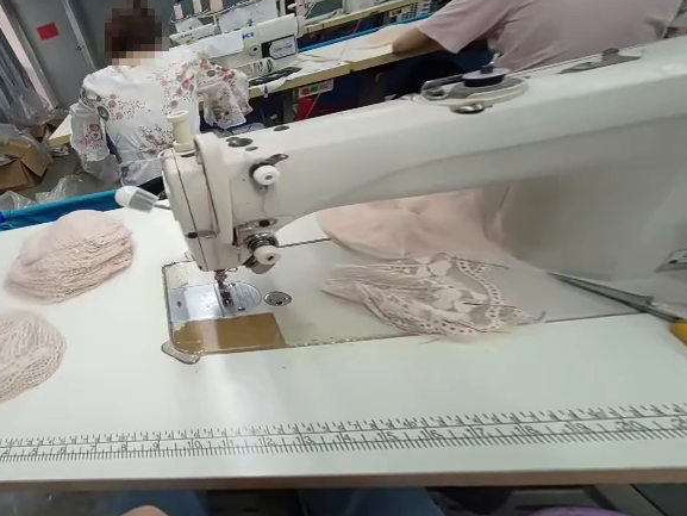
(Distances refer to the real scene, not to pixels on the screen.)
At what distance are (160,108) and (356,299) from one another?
898mm

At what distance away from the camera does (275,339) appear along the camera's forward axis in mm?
377

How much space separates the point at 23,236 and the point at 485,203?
0.566m

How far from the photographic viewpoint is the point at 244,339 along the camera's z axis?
37.2 cm

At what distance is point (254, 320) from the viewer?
0.392 meters

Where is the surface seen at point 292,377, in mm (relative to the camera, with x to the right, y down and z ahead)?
(-34, 130, 339)

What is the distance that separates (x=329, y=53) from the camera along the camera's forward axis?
5.049 feet

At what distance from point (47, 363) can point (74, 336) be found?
0.050 m

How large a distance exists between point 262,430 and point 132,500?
10.35 inches

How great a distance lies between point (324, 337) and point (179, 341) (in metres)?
0.129

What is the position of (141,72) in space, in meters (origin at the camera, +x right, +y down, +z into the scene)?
(-0.470, -0.689, 0.923)

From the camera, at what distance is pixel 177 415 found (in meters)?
0.290

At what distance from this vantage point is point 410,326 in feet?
1.329

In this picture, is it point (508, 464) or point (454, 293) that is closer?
point (508, 464)

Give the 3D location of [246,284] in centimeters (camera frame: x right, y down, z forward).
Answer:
(-9.1, 4.0, 43.9)

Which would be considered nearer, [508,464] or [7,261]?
[508,464]

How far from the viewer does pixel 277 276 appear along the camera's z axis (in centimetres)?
45.6

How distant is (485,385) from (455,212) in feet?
0.868

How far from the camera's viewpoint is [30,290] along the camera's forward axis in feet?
1.239

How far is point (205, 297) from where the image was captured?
413mm
